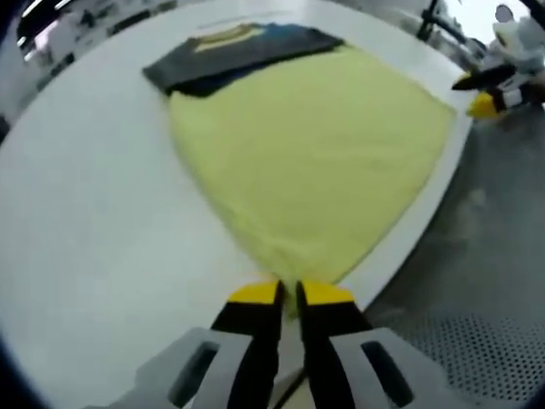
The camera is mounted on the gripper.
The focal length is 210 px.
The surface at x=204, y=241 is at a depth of 14 centimetres.
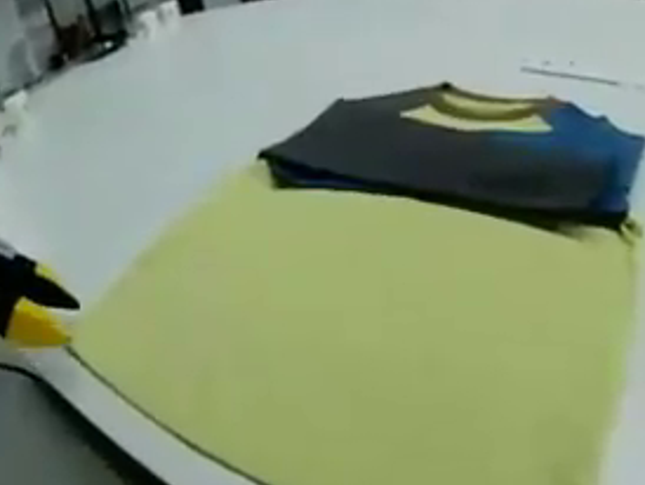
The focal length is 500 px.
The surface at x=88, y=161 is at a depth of 68 centimetres.
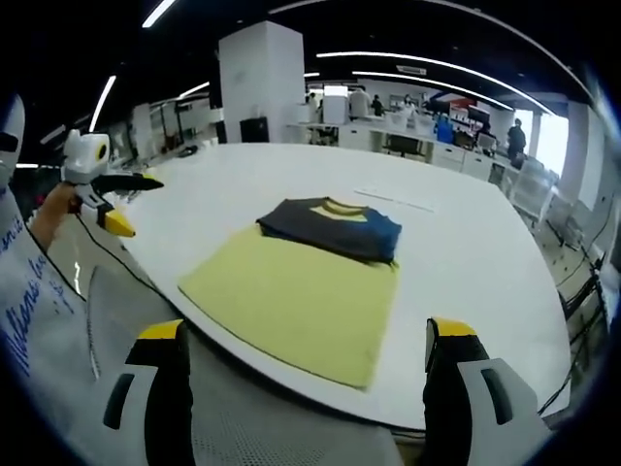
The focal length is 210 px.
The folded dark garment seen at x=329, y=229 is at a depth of 47 centimetres.
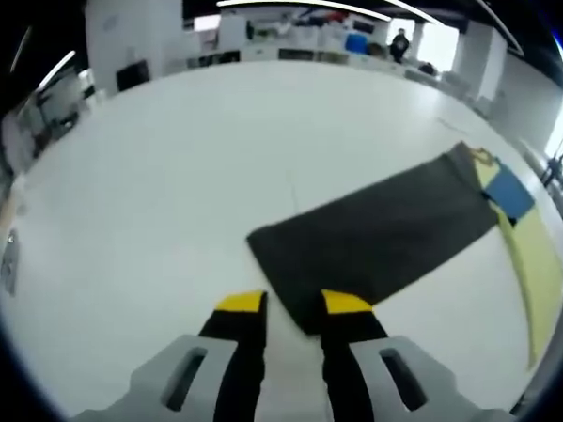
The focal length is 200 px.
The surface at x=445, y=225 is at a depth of 15 centimetres.
